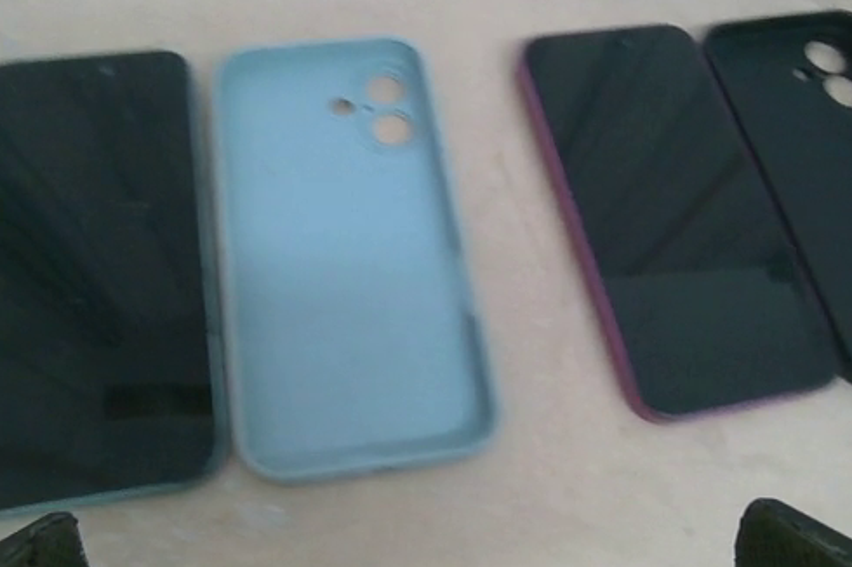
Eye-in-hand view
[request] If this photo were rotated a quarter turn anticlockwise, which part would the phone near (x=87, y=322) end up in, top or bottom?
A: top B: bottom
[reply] B
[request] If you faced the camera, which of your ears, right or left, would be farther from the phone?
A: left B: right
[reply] A
